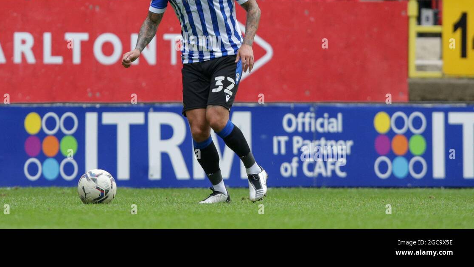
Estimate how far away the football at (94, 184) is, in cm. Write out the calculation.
Endpoints: (77, 186), (117, 186)
Physical size ≈ 32.6 cm
Apparent size = 117 - 77 = 40 px
Focal length ≈ 950 px
Distance = focal length × physical size / apparent size = 950 × 32.6 / 40 = 774.2 cm
